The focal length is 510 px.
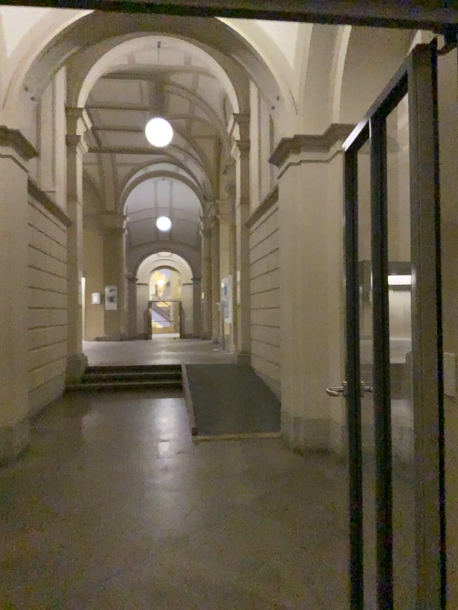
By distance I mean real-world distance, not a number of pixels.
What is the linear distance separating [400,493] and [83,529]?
2.30 meters

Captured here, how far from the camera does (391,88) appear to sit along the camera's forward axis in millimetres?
1599

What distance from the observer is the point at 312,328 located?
16.0 feet

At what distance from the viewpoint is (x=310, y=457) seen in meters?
4.72

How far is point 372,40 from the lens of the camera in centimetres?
464

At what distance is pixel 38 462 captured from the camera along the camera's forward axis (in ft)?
15.2

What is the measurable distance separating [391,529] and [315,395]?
3.17 m

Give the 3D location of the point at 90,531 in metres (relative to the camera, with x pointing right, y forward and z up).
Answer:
(-0.86, 3.17, -1.45)

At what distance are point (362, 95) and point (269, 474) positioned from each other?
136 inches

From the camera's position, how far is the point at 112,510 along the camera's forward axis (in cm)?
351

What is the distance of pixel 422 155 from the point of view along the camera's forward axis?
54.8 inches

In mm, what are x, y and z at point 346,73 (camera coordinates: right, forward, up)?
(1090, 4711, 2078)

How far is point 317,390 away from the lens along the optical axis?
15.9ft

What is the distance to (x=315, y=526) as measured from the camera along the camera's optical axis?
3.20 m

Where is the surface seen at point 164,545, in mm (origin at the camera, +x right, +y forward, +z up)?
(-370, 2973, -1445)

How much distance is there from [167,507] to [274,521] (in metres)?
0.77
